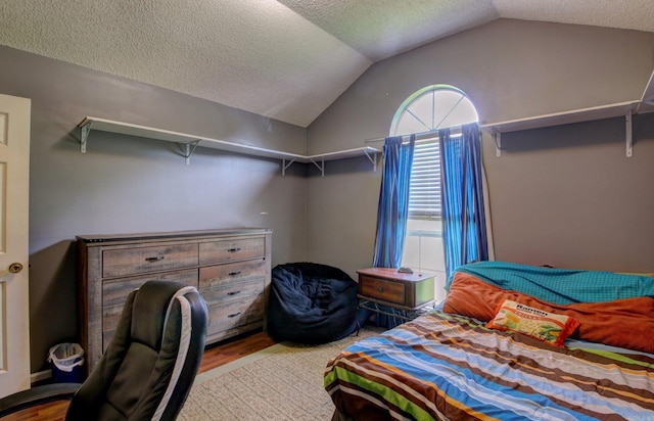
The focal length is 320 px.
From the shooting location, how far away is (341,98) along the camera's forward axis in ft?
12.9

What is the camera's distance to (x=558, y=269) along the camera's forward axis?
2.27 metres

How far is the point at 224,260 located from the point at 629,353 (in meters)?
2.84

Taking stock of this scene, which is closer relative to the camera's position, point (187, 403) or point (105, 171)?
point (187, 403)

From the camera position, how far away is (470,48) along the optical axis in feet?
9.48

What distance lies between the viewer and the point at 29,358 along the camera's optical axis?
2119 millimetres

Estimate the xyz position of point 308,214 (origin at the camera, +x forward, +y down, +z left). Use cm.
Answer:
(430, 5, 25)

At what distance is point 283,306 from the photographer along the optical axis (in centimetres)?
306

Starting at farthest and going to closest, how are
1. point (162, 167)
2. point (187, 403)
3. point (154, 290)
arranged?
1. point (162, 167)
2. point (187, 403)
3. point (154, 290)

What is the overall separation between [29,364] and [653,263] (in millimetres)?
4185

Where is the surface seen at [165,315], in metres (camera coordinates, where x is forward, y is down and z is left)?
(1.12, 0.37, 0.57)

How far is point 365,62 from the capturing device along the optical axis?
3574 mm

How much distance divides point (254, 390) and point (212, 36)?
276 centimetres

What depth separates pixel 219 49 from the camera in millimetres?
2787

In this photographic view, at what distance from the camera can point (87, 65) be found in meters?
2.52

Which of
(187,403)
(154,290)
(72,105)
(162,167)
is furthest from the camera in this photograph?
(162,167)

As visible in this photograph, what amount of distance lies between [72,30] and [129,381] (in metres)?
2.45

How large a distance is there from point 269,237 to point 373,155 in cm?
146

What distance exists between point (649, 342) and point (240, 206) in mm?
3364

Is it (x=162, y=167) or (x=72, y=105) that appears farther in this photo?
(x=162, y=167)

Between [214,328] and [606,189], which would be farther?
[214,328]

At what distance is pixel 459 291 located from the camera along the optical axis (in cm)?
232

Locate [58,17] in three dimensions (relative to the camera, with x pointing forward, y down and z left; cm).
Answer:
(216, -130, 182)
